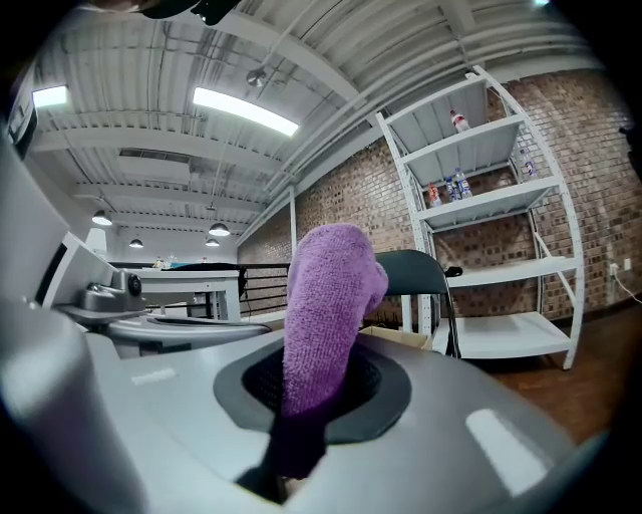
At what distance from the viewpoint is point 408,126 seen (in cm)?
94.7

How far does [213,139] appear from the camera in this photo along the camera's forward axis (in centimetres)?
176.0

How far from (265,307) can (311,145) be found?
9.190ft

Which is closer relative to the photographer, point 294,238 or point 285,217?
point 294,238

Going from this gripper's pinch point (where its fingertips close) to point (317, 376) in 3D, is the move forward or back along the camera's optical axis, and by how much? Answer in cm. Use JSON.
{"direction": "back", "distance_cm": 4.5}

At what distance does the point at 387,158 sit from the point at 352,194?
647 mm

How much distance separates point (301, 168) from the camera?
235.4 centimetres

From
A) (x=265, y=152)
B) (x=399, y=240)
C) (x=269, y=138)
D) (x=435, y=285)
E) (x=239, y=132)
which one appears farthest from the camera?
(x=265, y=152)

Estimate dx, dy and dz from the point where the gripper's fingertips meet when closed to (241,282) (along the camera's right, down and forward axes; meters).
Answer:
(-0.320, 0.069, 0.481)

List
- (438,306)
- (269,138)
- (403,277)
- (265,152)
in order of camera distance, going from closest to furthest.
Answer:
(403,277) < (438,306) < (269,138) < (265,152)

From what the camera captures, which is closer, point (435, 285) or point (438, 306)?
point (435, 285)

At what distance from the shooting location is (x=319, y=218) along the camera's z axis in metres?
2.450

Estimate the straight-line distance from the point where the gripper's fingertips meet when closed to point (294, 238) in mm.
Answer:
2684

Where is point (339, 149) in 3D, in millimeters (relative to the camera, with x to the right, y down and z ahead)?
(323, -1661, 2118)

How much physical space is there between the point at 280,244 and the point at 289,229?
0.464m

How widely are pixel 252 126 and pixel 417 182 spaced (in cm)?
229.8

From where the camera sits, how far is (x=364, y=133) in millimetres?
1781

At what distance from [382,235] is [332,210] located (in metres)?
0.908

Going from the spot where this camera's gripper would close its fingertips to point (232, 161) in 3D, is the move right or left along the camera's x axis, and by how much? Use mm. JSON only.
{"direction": "left", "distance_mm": 1323}

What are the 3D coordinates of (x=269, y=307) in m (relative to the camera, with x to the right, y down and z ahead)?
(-0.850, 0.924, 2.427)

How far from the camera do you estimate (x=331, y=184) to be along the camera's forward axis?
2.255 meters

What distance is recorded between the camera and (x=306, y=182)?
271.3 cm

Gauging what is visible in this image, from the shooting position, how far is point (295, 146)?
2222mm

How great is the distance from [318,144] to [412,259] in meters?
2.146

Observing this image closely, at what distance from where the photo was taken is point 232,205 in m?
3.537

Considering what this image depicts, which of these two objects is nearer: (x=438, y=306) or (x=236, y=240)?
(x=438, y=306)

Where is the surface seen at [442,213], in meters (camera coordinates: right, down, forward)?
(0.706, -0.229, 0.708)
